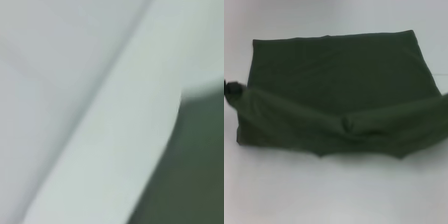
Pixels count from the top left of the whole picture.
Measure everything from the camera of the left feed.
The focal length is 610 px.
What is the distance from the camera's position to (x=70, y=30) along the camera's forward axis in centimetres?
116.9

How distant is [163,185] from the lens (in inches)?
29.13

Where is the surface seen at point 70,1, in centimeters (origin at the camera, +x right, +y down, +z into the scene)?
(-7.7, -20.7, 117.6)

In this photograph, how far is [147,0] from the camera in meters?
1.290

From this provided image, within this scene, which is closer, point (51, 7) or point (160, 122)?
point (160, 122)

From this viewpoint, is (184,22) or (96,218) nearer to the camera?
(96,218)

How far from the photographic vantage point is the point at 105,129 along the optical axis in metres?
1.019

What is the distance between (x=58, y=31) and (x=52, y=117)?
0.159m

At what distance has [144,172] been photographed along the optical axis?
0.807 meters

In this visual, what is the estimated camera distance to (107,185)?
0.868 meters

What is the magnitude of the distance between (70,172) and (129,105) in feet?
0.474

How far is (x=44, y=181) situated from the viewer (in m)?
1.068

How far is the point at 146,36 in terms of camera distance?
1.167m

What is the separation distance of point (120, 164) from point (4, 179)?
0.259 metres

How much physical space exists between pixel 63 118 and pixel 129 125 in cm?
21.8

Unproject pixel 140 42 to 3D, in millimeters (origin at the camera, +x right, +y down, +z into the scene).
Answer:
(54, -133, 1171)

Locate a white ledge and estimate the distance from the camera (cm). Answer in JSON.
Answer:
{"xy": [89, 192], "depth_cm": 90.0}

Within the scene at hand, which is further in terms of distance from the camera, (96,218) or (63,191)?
(63,191)
